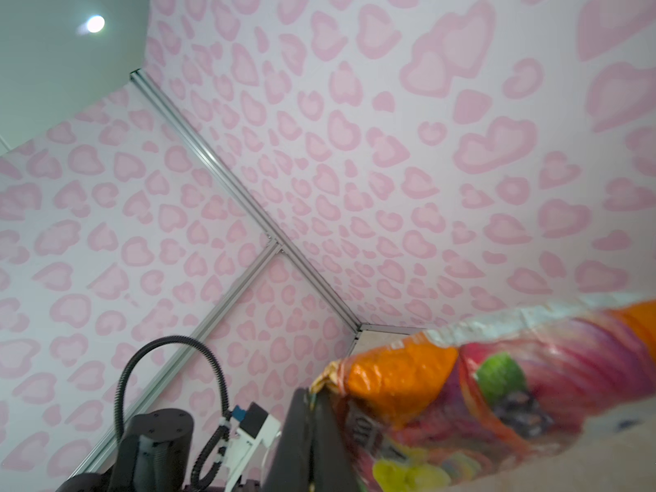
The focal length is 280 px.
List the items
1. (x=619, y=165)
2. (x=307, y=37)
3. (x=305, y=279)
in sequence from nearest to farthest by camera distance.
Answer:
(x=619, y=165) < (x=307, y=37) < (x=305, y=279)

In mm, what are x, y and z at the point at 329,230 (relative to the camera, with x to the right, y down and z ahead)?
(0, -38, 728)

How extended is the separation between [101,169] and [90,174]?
0.081 feet

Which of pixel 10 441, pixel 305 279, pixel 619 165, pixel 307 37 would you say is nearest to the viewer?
pixel 619 165

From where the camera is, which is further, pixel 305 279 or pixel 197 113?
pixel 305 279

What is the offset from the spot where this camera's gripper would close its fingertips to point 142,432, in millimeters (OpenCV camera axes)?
(-187, 132, 179)

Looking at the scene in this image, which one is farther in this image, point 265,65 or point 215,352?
point 215,352

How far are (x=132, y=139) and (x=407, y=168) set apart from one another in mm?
683

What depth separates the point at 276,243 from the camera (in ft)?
2.74

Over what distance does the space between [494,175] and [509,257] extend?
15.2 centimetres

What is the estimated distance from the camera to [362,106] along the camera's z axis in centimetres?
46.3

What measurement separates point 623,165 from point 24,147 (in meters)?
1.03

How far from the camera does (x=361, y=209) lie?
0.62 meters

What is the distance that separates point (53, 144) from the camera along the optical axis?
585mm

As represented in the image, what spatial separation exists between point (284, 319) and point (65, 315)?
53.0 centimetres

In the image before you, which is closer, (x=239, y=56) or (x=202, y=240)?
(x=239, y=56)

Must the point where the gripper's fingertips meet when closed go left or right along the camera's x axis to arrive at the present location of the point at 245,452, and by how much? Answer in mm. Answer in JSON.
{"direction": "left", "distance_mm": 93}

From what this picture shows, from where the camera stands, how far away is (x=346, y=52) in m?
0.42

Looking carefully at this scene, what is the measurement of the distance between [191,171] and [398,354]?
81.0cm

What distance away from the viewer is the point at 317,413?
78 millimetres

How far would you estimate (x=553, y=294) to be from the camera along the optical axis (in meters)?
0.49

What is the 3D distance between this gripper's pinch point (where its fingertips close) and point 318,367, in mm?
860

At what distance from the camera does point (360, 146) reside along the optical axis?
51.2 cm

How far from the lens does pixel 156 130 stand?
0.71 meters

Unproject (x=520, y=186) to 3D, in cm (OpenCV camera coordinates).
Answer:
(27.2, -7.9, 41.3)

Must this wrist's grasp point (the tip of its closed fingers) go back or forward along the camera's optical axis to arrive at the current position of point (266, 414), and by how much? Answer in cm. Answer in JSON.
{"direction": "forward", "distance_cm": 24.9}

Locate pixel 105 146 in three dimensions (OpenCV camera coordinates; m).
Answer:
(-0.552, -0.230, 0.642)
